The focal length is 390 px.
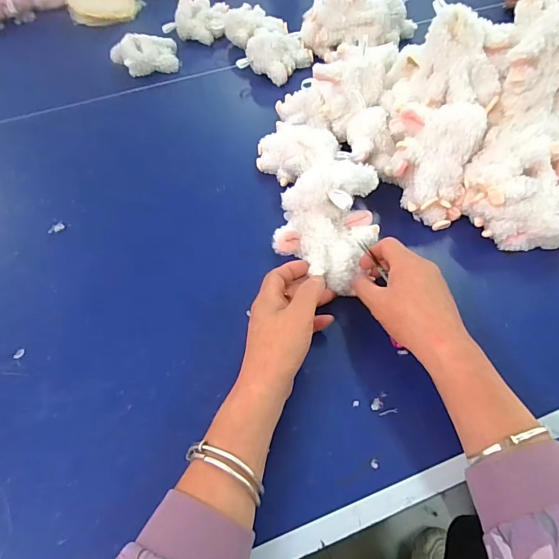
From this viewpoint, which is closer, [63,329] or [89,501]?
[89,501]

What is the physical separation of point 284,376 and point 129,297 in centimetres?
23.0

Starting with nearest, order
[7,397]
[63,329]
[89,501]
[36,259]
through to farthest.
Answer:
[89,501] → [7,397] → [63,329] → [36,259]

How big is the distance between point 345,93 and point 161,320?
0.383 m

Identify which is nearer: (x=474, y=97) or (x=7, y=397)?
(x=7, y=397)

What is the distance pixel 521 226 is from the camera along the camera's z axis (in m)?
0.440

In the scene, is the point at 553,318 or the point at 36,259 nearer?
the point at 553,318

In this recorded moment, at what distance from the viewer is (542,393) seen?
0.366 m

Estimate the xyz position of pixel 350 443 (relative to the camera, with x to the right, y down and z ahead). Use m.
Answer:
(0.065, 0.149, 0.354)

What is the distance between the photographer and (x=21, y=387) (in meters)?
0.401

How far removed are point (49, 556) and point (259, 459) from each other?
0.194 meters

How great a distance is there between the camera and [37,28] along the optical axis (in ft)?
2.948

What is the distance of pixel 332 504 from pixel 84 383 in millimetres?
270

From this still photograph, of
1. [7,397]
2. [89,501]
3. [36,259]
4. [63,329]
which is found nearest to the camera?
[89,501]

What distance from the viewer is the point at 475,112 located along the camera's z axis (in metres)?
0.440

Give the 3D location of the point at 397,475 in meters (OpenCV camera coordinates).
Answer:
(0.101, 0.168, 0.334)

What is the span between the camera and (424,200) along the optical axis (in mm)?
463

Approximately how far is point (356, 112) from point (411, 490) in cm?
45.4

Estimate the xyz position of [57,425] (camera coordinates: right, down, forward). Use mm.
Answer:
(-212, 140, 374)

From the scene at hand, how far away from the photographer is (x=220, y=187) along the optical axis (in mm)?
558

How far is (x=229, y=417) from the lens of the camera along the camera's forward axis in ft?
1.019

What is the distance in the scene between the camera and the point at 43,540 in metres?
0.324

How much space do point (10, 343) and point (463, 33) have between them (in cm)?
62.6
